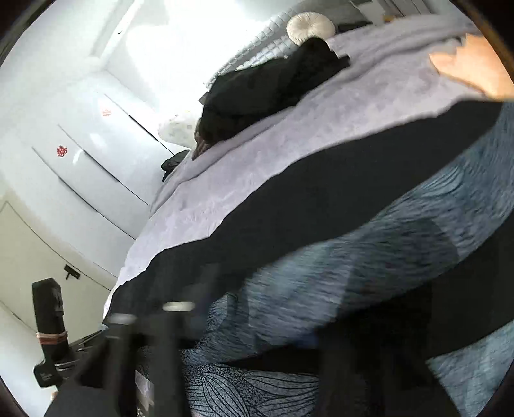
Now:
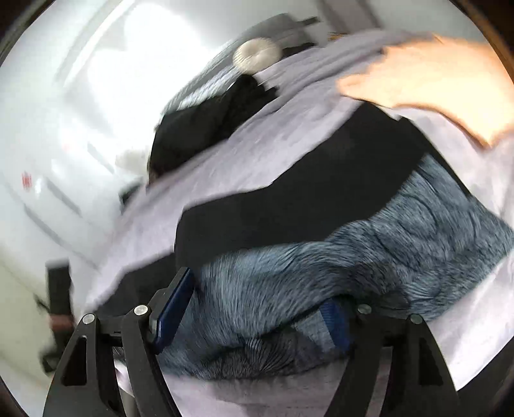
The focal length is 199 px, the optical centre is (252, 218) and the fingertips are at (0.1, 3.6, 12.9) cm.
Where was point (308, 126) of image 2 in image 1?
[411, 99]
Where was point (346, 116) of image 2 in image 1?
[458, 96]
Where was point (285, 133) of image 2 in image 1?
[380, 103]
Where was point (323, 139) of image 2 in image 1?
[438, 113]
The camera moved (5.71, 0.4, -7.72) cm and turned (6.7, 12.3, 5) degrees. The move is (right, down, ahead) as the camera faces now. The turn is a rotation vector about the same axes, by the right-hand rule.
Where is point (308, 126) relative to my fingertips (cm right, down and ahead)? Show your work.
Match in image 1: (411, 99)
Lens distortion: too large to triangulate
Depth ≈ 28.4 cm
Right of the camera ≈ 8.8 cm
Down from the camera ≈ -14.6 cm
From the fingertips = (right, down, depth) - fingertips = (8.8, -14.6, 28.4) - (0.1, 3.6, 12.9) = (8.7, -18.2, 15.5) cm
Is that point where the fingertips would close? no
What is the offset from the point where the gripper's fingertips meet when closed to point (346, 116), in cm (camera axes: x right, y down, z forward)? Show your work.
Match in image 1: (458, 96)
Lens distortion: too large to triangulate
Depth ≈ 22.8 cm
Right of the camera ≈ 13.1 cm
Down from the camera ≈ -14.2 cm
From the fingertips = (right, down, depth) - fingertips = (13.1, -14.2, 22.8) - (0.1, 3.6, 12.9) = (13.0, -17.8, 9.9) cm
Is that point where the fingertips would close? no
